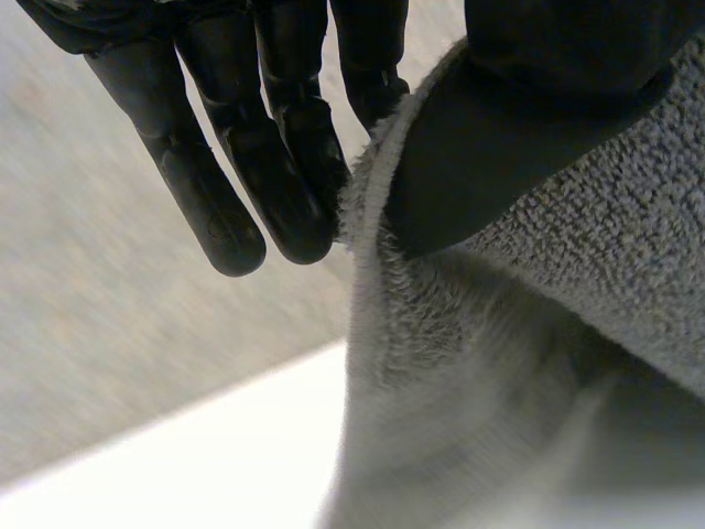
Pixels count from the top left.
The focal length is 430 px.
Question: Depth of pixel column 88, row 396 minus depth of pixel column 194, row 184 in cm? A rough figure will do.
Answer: ~39 centimeters

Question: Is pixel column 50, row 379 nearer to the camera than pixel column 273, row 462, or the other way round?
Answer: Pixel column 273, row 462

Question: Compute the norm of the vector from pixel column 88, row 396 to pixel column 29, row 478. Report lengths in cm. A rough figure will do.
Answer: ~10 centimeters

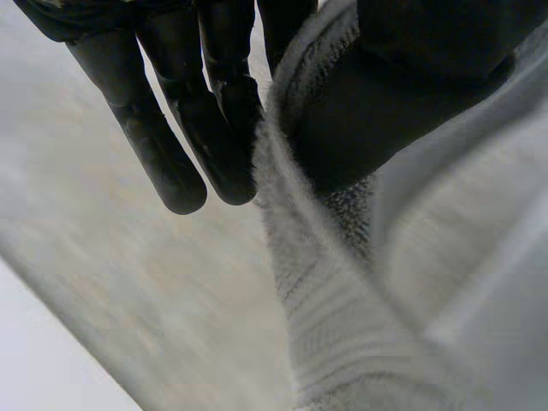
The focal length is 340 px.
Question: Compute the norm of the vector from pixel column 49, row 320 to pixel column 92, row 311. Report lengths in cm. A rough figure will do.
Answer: ~7 centimeters

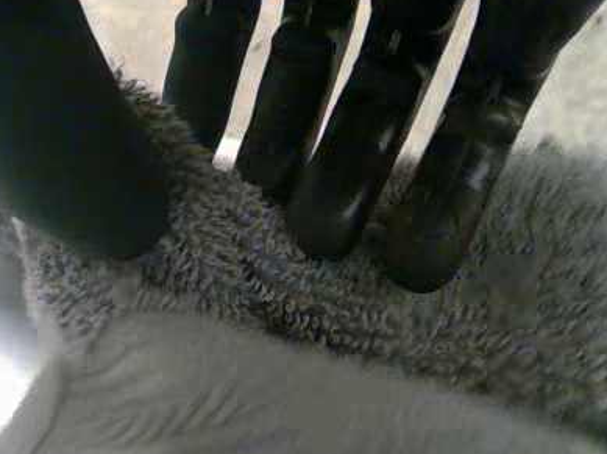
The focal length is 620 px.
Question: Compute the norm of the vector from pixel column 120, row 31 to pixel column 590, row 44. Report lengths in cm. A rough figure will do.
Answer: ~49 centimeters

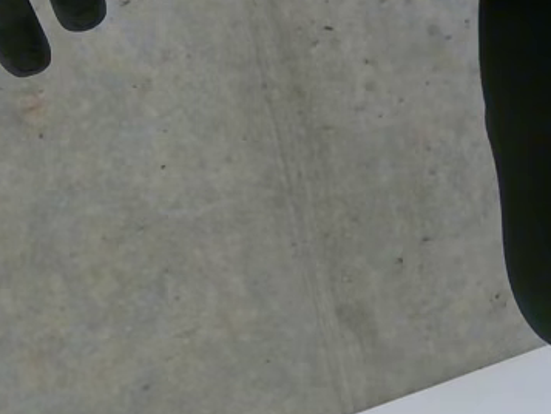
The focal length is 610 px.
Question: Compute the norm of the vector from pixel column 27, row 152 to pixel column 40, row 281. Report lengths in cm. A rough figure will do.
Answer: ~13 centimeters

